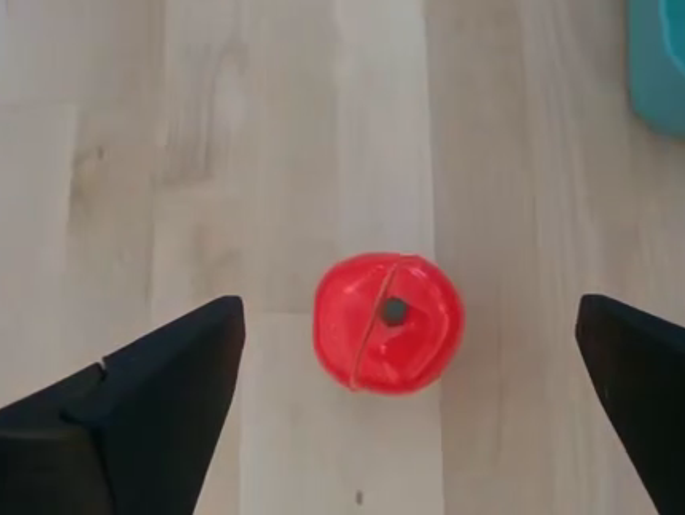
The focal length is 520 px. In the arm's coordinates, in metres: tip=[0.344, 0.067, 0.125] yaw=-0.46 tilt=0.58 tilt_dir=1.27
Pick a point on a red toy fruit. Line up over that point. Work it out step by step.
Red toy fruit: at (389, 321)
Spot straight below the gripper: (421, 334)
Offset right in the picture: about -0.012 m
Offset up in the picture: about 0.005 m
Picture right, in the arm's axes = (cos(yaw), sin(yaw)) = (cos(-0.46), sin(-0.46)) = (0.896, -0.444)
Picture up, in the arm's axes = (-sin(yaw), cos(yaw)) = (0.444, 0.896)
Move = offset right * picture right + offset up * picture up = -0.012 * (0.896, -0.444) + 0.005 * (0.444, 0.896) = (-0.009, 0.010) m
New position = tip + move = (0.344, 0.067) + (-0.009, 0.010) = (0.335, 0.077) m
Length of the move = sqrt((-0.009)^2 + 0.010^2) = 0.013 m
Lined up already (within 0.02 m)? 0.013 < 0.02, so yes
